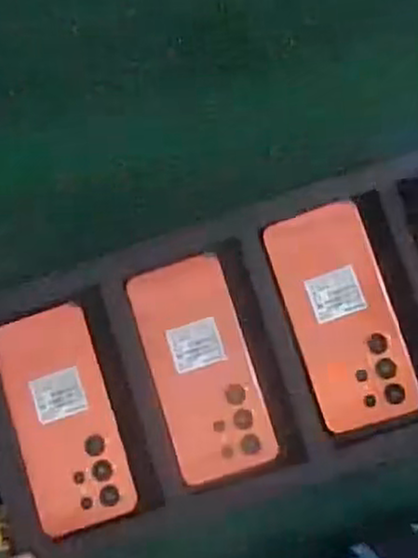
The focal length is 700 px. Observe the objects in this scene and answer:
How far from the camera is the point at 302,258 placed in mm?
548

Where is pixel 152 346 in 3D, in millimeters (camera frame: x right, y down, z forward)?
(-44, 53, 567)

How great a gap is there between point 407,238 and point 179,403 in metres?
0.22

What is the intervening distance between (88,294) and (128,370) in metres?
0.07

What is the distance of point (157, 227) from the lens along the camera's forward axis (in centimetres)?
56.7

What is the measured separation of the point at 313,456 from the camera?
0.55m

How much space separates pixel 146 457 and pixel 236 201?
21.1 centimetres

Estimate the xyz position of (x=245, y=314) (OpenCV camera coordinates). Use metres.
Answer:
(0.029, 0.028, 0.558)

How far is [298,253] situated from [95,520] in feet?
0.84

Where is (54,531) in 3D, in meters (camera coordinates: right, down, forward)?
(-0.116, 0.191, 0.560)

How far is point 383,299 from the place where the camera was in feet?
1.76

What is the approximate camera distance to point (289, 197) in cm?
54.9

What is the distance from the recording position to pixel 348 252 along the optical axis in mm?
543

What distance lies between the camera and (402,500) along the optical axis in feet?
1.74

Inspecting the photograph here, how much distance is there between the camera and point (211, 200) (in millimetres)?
557

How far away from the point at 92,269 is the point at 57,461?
0.494ft

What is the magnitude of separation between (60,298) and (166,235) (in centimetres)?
9.9

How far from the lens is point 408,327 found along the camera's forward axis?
0.53 meters
